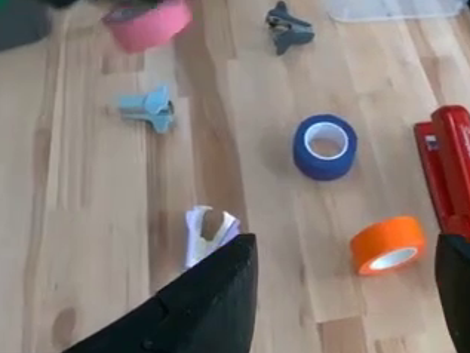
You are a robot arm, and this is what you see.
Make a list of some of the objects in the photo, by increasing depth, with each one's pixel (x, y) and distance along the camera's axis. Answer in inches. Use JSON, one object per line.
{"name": "orange tape roll", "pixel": [396, 242], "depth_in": 14.9}
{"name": "light blue clamp", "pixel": [154, 107], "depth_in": 18.1}
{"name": "blue tape roll", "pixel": [332, 128], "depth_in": 18.7}
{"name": "dark gray clamp", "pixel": [286, 30], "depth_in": 21.5}

